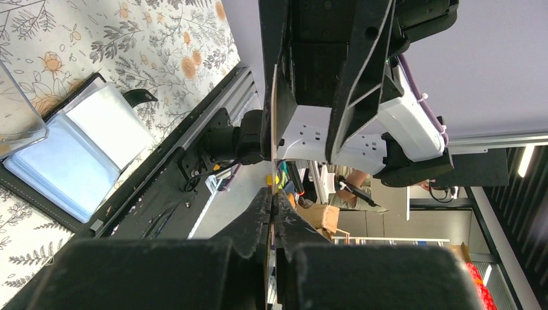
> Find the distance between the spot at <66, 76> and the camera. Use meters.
The spot at <66, 76> sits about 0.297 m away.
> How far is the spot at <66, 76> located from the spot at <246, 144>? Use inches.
roughly 10.4 in
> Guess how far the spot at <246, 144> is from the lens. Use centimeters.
48.2 cm, roughly.
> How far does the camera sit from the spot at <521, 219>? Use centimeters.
Its depth is about 333.6 cm.
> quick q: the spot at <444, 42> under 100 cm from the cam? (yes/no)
Yes
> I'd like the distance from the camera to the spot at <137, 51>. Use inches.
Roughly 15.5 in.
